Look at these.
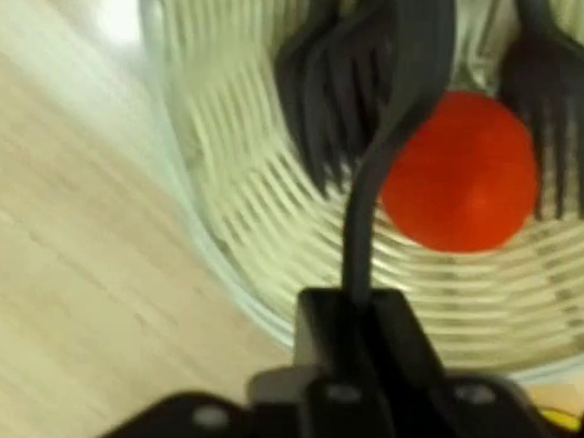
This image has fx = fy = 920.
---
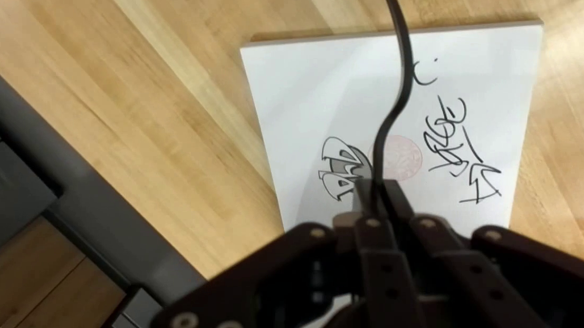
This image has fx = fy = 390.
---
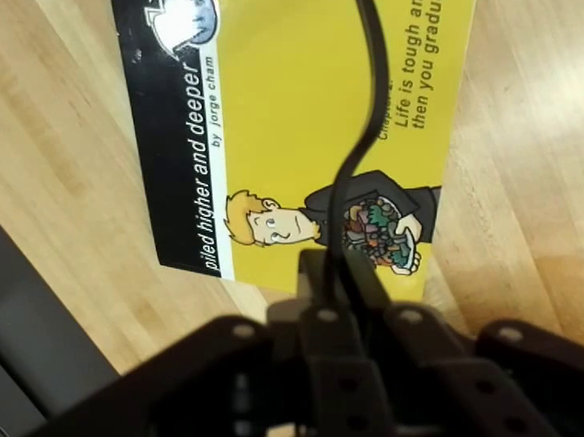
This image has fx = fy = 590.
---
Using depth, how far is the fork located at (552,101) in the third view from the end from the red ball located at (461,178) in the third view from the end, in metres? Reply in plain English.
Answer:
roughly 0.034 meters
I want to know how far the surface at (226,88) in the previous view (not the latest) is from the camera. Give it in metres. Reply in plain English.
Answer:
Estimated at 0.318 meters.
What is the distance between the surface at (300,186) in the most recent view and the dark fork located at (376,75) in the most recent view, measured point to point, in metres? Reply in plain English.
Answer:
They're about 0.085 meters apart.
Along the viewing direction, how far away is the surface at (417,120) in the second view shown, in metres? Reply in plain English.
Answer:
Roughly 0.267 meters.
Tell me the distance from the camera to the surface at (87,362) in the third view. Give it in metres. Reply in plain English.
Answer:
Looks like 2.318 meters.
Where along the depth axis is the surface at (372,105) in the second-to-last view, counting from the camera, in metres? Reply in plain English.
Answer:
About 0.271 meters.
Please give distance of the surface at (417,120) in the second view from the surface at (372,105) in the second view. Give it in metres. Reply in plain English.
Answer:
About 0.034 meters.
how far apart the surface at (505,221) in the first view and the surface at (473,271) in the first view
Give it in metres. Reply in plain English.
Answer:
Looks like 0.026 meters.
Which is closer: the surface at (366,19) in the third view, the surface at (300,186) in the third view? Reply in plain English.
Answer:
Going with the surface at (366,19) in the third view.
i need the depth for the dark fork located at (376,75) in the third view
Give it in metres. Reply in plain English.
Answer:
Roughly 0.314 meters.
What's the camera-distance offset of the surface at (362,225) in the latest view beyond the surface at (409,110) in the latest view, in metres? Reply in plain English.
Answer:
The surface at (362,225) in the latest view is 0.053 meters farther back.
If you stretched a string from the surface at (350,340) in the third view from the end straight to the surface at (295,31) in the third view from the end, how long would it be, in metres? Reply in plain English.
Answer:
Around 0.134 meters.
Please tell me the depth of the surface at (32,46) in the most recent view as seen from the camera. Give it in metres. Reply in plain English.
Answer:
Looks like 0.377 meters.
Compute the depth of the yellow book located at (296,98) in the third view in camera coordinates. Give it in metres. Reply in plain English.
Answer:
The yellow book located at (296,98) in the third view sits about 0.332 meters away.
